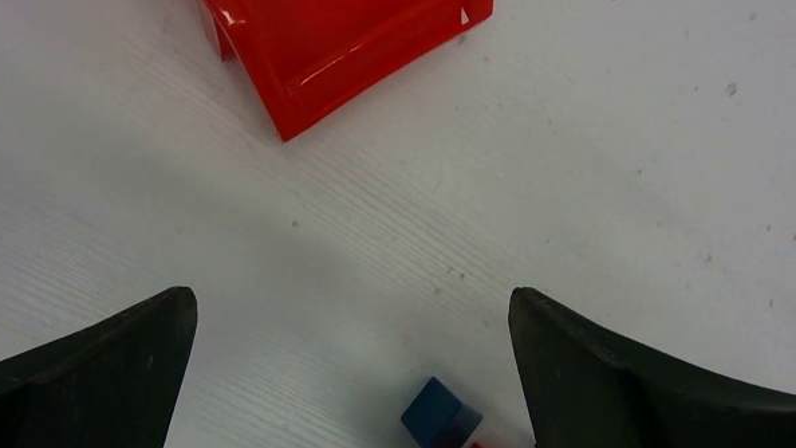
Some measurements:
how far is the red plastic bin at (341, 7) off the gripper centerline, left or right?

left: 8 millimetres

Along the gripper's pointing direction, would the red plastic bin lie beyond a 370 millimetres advance?

no

